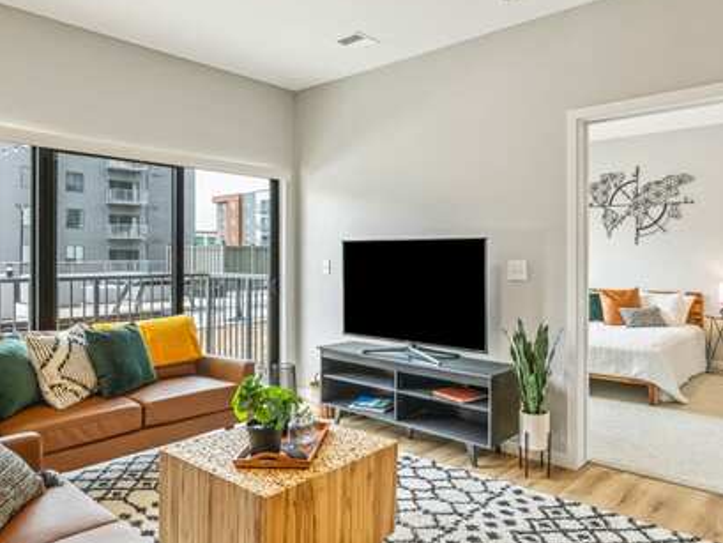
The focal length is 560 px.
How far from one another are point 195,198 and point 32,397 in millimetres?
2052

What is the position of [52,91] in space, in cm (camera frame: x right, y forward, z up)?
(-192, 366, 113)

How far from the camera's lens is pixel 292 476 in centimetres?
211

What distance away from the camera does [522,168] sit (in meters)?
3.49

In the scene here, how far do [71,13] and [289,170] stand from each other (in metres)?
1.98

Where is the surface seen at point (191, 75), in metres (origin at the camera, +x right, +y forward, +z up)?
(-1.27, 4.36, 1.49)

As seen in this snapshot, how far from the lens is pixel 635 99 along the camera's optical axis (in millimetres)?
2967

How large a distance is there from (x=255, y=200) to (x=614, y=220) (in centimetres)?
428

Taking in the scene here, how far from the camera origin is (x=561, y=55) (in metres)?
3.28

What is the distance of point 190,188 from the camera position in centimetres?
464

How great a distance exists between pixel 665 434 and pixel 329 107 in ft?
11.8

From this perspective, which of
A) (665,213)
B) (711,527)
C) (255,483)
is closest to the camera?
(255,483)

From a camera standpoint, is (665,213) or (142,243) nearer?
(142,243)

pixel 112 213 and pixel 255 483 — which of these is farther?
pixel 112 213

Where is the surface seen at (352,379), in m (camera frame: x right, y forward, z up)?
(-0.05, 4.04, -0.76)

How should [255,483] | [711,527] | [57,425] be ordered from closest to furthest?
[255,483], [711,527], [57,425]

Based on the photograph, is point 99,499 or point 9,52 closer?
point 99,499

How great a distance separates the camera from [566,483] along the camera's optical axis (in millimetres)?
3071

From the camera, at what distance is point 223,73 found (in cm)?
456

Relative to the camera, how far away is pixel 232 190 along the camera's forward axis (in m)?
5.01

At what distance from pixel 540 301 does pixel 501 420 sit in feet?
2.47

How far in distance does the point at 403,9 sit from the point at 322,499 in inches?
107

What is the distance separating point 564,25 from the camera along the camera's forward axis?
326cm
